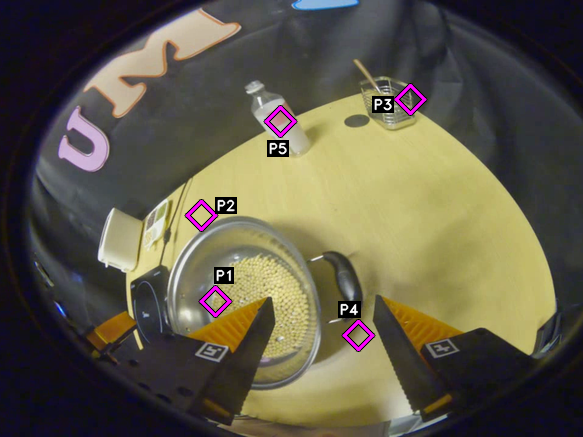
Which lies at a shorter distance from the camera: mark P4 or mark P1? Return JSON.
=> {"value": "mark P4"}
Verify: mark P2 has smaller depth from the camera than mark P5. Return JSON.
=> {"value": false}
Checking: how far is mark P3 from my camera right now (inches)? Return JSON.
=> {"value_in": 9}
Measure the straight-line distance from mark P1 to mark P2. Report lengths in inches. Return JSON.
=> {"value_in": 9}
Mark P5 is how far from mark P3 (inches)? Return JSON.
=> {"value_in": 10}
